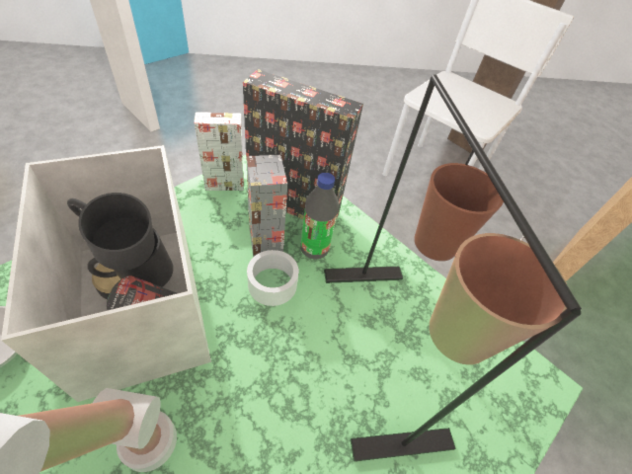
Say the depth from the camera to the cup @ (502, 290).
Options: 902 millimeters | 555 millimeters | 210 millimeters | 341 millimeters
341 millimeters
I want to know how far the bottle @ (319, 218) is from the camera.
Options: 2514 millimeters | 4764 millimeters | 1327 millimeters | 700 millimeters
700 millimeters
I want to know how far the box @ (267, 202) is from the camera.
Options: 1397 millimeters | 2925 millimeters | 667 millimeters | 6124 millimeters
667 millimeters
